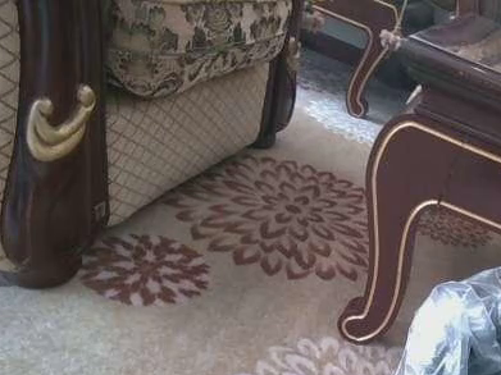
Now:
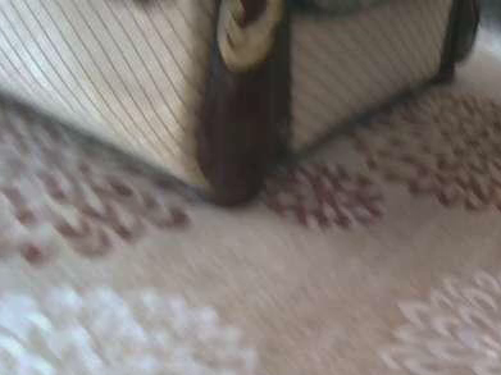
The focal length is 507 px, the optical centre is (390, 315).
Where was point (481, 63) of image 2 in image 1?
[300, 125]
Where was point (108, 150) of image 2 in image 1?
out of view
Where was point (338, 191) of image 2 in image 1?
[162, 264]
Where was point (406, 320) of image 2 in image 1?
out of view
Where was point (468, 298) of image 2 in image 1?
[291, 366]
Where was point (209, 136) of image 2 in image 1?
[16, 224]
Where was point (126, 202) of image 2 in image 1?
out of view
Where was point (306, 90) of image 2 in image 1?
[124, 169]
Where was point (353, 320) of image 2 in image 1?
out of view
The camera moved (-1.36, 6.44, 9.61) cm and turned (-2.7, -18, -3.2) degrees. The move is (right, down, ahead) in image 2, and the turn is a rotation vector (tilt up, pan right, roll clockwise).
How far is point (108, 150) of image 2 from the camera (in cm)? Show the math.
Match in image 1: out of view, so can't triangulate
Depth by eye ≈ 85.3 cm
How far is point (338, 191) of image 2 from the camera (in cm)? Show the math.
Match in image 1: (162, 264)
Lens distortion: small
Corrected for the turn = (162, 264) rotated by (2.7, 18, 3.2) degrees = (337, 237)
Shift in y = 237 − 191 = 46 px
Pixels from centre = 237 − 315 = -78 px
Depth = (focal length × move down − pixels from centre × move ahead) ÷ shift = (507 × 6.44 − (-78) × 9.61) ÷ 46 = (3265.08 − (-749.58)) ÷ 46 = 4014.66 ÷ 46 = 87.3 cm
